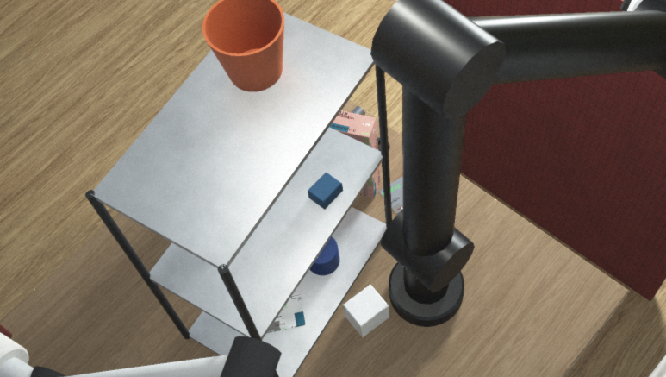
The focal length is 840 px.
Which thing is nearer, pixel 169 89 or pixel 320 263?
pixel 320 263

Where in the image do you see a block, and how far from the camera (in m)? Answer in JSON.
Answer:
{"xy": [366, 311], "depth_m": 1.258}

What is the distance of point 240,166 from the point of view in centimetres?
92.5

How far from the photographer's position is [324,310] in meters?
1.308

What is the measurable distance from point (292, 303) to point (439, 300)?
0.230 metres

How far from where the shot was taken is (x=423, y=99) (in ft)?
2.643

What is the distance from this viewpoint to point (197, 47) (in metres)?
2.482

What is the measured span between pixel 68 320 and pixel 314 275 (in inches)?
15.72

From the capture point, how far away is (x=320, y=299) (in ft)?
4.320

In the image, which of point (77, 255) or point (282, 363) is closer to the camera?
point (282, 363)

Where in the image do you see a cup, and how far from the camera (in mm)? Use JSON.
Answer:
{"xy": [245, 34], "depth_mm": 981}

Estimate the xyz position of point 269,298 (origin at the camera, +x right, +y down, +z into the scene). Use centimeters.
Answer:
(-8.2, 14.2, 108.4)

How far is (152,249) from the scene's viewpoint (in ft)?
4.580

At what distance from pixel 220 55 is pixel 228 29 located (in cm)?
6.7

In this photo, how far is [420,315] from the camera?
126.2 cm

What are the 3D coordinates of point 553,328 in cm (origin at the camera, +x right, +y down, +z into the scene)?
(33.4, 21.2, 127.1)

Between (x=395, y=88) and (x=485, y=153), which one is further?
(x=395, y=88)

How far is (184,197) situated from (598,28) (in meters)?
0.475

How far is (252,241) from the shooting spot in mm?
1128
